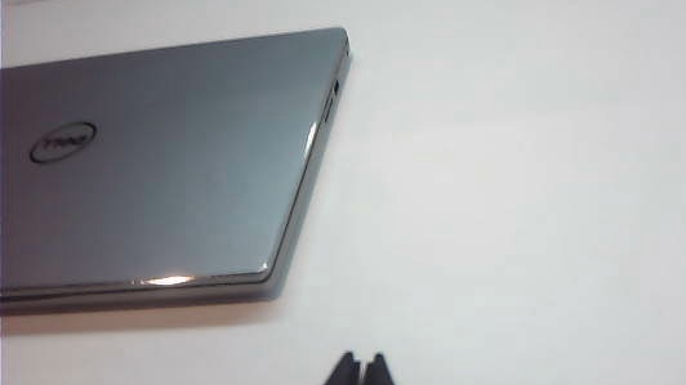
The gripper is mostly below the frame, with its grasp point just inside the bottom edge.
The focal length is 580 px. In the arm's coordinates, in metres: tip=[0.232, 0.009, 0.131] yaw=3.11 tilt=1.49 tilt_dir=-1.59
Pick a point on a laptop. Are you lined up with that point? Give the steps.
Laptop: pixel (169, 166)
Going straight down, the gripper lands: below the picture
Error right in the picture: about -0.150 m
Error up in the picture: about 0.197 m
Picture right, in the arm's axes = (cos(yaw), sin(yaw)) = (cos(3.11), sin(3.11)) = (-1.000, 0.032)
Picture up, in the arm's axes = (-sin(yaw), cos(yaw)) = (-0.032, -1.000)
Move = error right * picture right + error up * picture up = -0.150 * (-1.000, 0.032) + 0.197 * (-0.032, -1.000) = (0.144, -0.202) m
New position = tip + move = (0.232, 0.009) + (0.144, -0.202) = (0.376, -0.193) m
Length of the move = sqrt(0.144^2 + (-0.202)^2) = 0.248 m
Lined up (within 0.02 m)? 0.248 >= 0.02, so no
